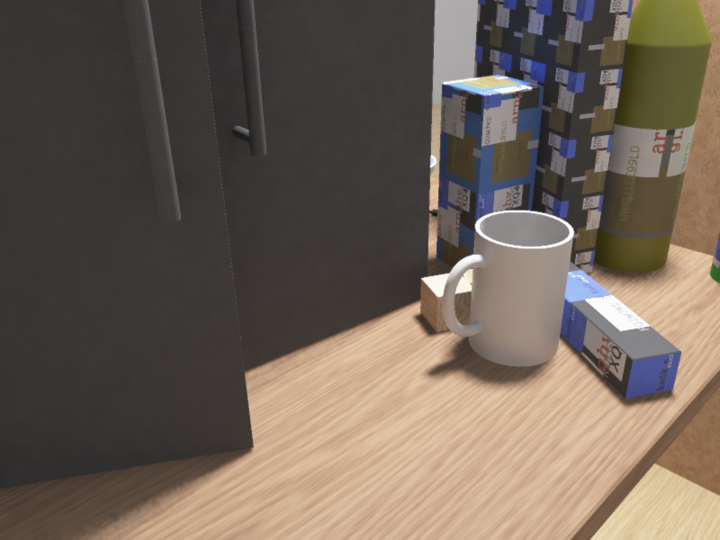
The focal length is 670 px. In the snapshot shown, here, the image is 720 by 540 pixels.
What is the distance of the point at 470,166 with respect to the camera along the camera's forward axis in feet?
2.17

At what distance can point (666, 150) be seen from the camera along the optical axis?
65.4 centimetres

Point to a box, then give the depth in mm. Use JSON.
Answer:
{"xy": [616, 339], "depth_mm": 531}

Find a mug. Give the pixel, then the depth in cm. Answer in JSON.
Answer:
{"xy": [514, 287], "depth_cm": 53.3}

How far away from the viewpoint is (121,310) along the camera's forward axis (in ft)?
1.35

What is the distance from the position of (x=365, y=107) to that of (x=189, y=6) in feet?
0.72

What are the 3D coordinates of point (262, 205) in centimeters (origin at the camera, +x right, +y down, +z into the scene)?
(-7.6, -5.0, 51.7)

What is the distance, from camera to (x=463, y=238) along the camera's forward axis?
702 millimetres

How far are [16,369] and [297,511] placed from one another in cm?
19.7

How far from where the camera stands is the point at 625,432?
48.9cm

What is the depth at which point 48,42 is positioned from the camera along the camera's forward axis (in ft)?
1.11

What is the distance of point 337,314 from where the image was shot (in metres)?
0.61

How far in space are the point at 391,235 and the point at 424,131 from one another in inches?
3.83

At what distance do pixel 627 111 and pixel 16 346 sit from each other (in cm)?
56.8

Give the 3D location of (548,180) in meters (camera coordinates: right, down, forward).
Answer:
(0.191, -0.091, 0.677)

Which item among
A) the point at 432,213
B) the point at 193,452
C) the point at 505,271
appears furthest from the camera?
the point at 432,213

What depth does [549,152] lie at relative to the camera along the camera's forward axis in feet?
2.19

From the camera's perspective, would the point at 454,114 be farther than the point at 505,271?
Yes

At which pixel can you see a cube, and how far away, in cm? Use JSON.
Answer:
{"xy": [435, 298], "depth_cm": 60.5}

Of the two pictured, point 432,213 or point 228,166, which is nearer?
point 228,166
